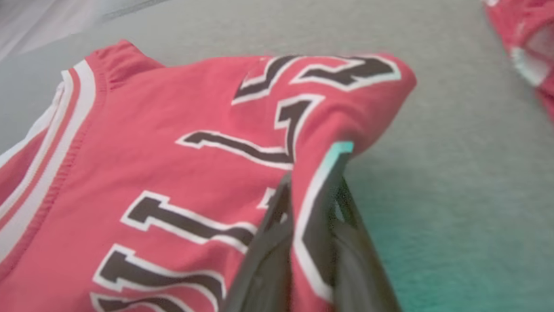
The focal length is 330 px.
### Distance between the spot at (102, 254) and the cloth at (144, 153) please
Roughly 1.5in.

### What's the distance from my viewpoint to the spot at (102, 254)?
Roughly 4.6in.

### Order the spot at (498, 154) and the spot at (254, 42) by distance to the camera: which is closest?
The spot at (498, 154).

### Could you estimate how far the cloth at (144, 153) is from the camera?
Roughly 5.3in.

